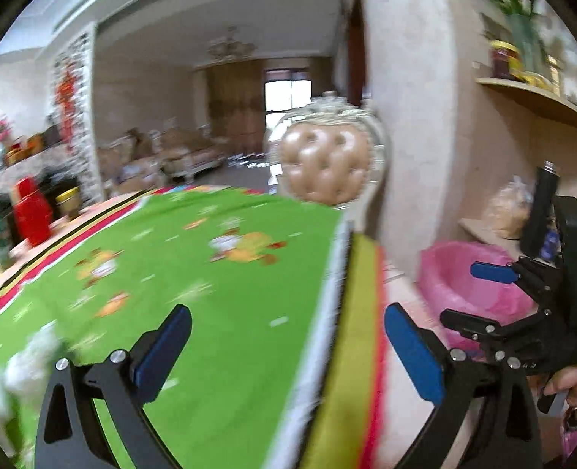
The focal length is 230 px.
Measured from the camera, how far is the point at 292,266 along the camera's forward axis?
0.37m

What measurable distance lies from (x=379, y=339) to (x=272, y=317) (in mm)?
131

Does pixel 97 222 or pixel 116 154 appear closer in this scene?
pixel 97 222

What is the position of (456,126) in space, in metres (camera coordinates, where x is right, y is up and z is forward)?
(0.394, 0.257, 0.403)

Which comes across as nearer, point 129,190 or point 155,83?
point 129,190

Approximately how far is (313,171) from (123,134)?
3442 mm

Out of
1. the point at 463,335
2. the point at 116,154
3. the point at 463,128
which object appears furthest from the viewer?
the point at 116,154

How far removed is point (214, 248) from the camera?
1.384ft

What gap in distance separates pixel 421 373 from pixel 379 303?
0.773 ft

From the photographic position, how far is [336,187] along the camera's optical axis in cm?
102.1

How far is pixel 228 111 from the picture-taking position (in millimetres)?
4862

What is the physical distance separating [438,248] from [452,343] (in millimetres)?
186

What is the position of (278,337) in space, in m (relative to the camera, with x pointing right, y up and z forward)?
(-0.012, -0.117, 0.247)

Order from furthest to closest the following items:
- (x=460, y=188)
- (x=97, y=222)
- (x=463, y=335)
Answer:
(x=97, y=222) > (x=460, y=188) > (x=463, y=335)

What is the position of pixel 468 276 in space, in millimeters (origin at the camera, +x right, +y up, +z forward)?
(403, -91, 402)

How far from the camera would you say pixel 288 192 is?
1.09m

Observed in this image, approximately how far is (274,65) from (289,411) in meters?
5.73

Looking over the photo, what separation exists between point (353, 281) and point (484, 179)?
0.46 metres

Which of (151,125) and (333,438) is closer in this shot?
(333,438)

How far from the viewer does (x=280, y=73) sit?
14.344 feet

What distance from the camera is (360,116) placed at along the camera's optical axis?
931mm

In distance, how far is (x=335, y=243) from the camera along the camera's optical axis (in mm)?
429

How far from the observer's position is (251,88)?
458.0cm
